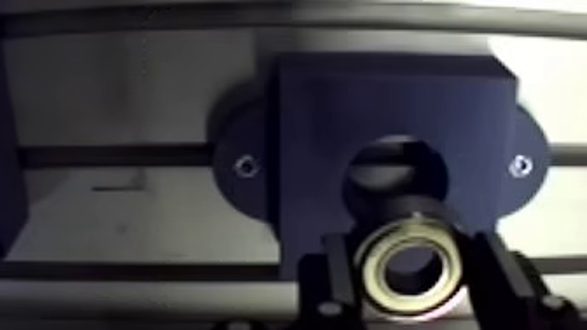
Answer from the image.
**Question:** Which lateral direction should the silver bearing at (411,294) be displaced in so that it is horizontally centred in the frame, the camera remaining stationary?
**Answer:** left

**Question:** Can you confirm whether the silver bearing is wider than 0.055 meters? Reply YES or NO.
**Answer:** NO

